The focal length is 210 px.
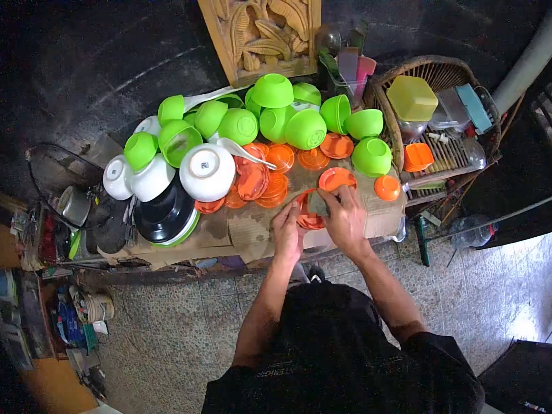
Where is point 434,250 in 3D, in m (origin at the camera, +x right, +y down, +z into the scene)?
(1.162, 0.329, 1.220)

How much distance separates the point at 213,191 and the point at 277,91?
0.939 feet

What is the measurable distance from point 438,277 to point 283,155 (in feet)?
5.05

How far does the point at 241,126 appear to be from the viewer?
494 mm

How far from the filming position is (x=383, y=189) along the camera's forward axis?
1.535 ft

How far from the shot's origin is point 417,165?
1.634 ft

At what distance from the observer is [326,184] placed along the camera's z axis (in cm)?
50.3

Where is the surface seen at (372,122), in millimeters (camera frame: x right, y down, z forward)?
(244, -219, 473)

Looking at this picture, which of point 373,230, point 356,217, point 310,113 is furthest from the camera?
point 373,230

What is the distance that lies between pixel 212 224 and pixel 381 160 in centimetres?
45.5

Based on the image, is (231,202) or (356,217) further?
(231,202)

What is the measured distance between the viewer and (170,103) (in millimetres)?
481

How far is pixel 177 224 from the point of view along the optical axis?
0.51 metres

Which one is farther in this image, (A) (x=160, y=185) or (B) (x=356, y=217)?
(A) (x=160, y=185)

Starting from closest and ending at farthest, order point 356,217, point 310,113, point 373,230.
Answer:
point 356,217, point 310,113, point 373,230

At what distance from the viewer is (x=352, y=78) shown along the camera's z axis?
1.492 ft

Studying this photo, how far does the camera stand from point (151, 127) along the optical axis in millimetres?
534

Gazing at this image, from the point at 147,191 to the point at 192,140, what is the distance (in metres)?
0.20

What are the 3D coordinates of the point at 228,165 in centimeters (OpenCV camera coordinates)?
(-11.5, -10.0, 49.3)

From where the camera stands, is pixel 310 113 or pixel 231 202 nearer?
pixel 310 113

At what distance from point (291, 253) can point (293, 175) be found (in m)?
0.22

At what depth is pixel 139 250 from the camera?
53.4cm

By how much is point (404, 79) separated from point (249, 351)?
784mm
